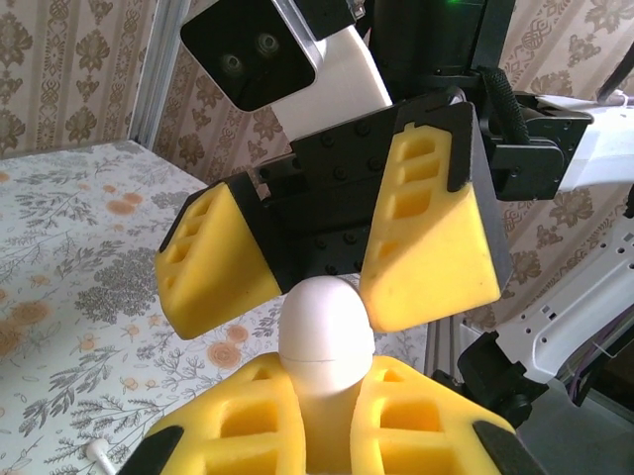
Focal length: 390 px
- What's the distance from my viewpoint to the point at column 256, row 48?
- 0.140 m
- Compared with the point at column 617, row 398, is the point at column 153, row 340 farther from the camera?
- no
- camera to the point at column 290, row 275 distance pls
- 0.189 m
